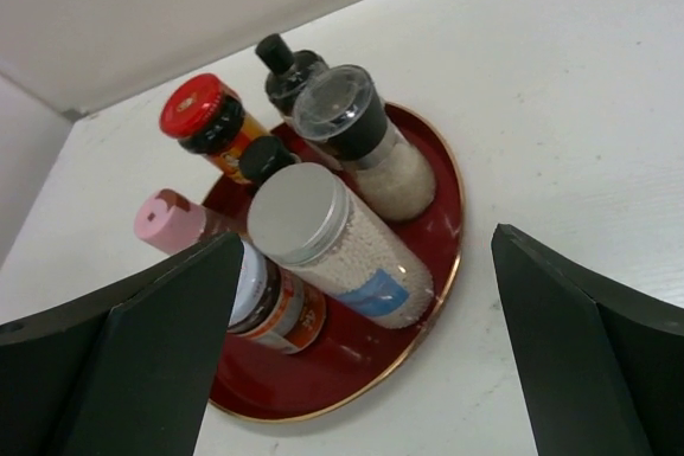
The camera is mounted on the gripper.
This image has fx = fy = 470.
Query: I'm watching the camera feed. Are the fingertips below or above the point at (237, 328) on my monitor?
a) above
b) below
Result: a
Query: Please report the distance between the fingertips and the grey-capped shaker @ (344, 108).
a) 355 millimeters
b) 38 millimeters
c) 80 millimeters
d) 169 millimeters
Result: d
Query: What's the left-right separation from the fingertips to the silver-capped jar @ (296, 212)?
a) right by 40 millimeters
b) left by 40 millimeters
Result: b
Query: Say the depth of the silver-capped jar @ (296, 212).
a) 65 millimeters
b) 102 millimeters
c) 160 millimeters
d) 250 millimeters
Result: d
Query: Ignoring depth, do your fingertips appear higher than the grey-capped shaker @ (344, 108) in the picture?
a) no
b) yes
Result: a
